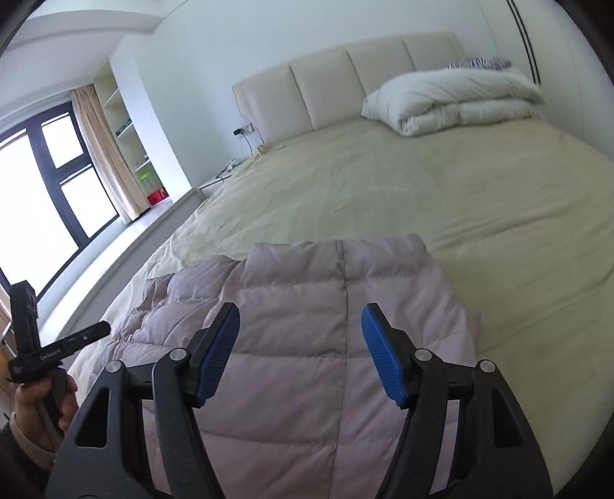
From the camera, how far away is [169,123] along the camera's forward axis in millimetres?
1539

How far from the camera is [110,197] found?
1.738 meters

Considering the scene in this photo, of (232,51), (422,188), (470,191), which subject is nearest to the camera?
(470,191)

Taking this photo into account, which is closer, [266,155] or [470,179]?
[470,179]

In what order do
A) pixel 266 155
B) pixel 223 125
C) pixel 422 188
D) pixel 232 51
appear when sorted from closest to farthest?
pixel 422 188
pixel 266 155
pixel 232 51
pixel 223 125

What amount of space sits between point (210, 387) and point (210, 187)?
1.889 m

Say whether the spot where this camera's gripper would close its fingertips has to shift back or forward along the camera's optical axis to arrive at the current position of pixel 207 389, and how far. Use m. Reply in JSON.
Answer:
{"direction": "back", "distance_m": 0.068}

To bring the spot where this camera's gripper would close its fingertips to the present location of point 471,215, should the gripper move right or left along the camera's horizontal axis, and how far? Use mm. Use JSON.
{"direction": "right", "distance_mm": 221}

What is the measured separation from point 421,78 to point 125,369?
0.952 metres

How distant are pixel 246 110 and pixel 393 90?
1.238 metres

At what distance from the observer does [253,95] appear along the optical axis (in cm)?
145.3

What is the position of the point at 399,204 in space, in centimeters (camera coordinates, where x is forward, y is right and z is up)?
(33.2, 15.0, 6.4)

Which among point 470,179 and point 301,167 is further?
point 301,167

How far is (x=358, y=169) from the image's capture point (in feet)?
1.669

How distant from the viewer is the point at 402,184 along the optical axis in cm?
38.0

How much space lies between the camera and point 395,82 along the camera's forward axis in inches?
27.60

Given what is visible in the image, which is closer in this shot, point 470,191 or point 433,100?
point 470,191

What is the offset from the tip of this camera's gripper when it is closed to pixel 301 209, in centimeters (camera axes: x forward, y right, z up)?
(32.0, 0.1, 10.7)

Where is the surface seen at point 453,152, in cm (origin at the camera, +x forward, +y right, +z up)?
(41.0, 33.7, 20.7)

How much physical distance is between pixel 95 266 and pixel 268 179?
4.898 feet

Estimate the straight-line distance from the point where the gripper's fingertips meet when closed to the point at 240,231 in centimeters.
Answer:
37.0

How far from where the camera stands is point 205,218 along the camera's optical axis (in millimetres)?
647

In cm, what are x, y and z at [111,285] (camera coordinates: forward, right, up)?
(98.5, -102.5, -21.1)

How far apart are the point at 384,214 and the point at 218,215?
451mm

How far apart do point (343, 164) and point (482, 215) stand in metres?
0.398

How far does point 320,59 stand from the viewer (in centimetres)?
120.5

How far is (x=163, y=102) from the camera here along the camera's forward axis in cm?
145.9
